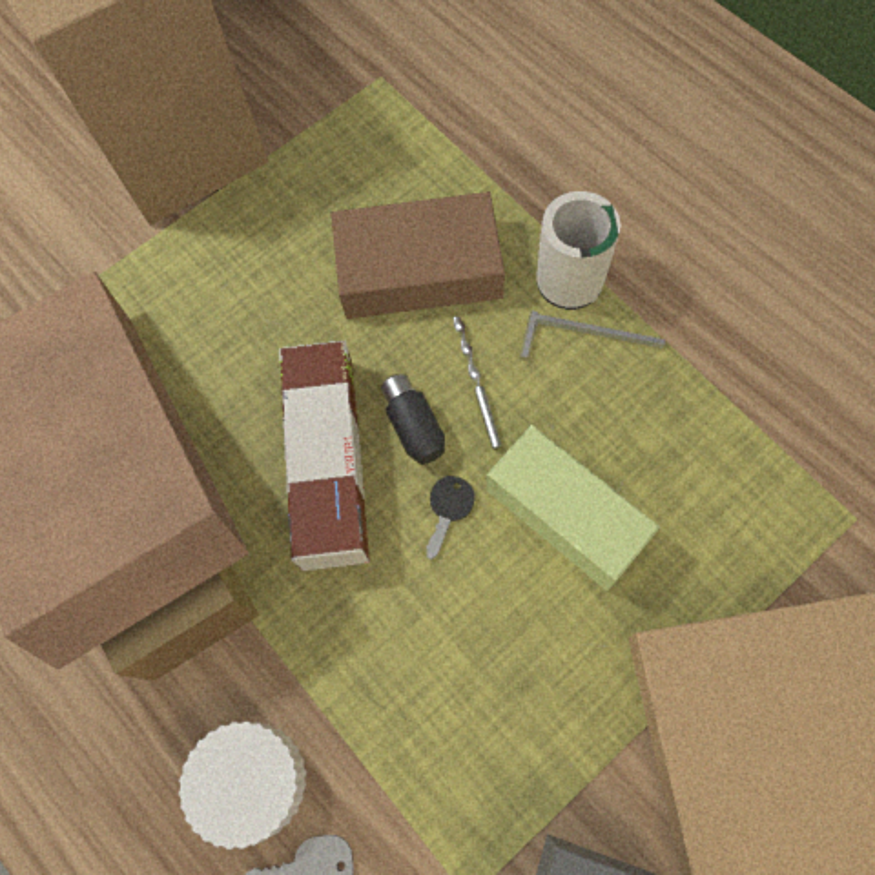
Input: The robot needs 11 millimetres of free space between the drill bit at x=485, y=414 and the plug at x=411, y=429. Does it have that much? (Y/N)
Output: Y
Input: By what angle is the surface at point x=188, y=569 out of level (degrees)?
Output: 72
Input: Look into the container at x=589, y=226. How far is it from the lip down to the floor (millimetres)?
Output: 48
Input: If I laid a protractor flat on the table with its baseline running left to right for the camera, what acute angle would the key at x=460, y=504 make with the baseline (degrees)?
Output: 60
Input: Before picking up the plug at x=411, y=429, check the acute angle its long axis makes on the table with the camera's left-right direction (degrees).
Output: 64
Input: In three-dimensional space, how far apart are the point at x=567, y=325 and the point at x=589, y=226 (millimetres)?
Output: 50
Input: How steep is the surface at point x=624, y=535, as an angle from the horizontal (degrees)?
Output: 0
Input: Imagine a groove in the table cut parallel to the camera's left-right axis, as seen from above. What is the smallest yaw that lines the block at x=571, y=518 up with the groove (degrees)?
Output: 42
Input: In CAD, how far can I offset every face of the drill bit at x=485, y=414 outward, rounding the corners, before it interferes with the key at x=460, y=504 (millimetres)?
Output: 21
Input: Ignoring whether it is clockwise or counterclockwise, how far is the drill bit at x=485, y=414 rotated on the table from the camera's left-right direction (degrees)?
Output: 75
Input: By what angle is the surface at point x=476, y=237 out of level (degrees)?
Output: 0
